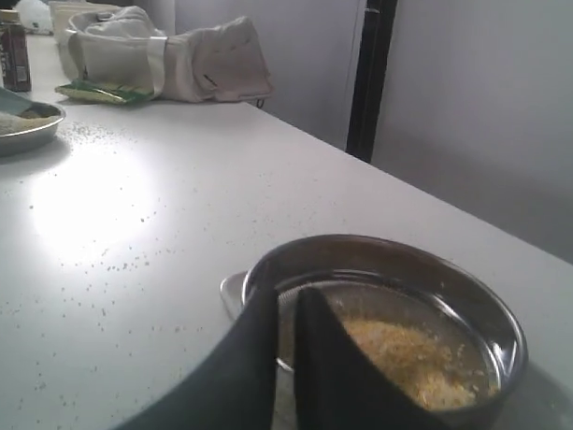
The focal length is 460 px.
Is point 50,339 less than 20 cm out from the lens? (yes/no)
no

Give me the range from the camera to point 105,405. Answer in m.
0.341

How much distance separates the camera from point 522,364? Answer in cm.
32.7

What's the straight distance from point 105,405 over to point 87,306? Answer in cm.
12.1

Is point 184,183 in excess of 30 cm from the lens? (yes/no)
yes

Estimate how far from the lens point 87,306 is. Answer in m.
0.435

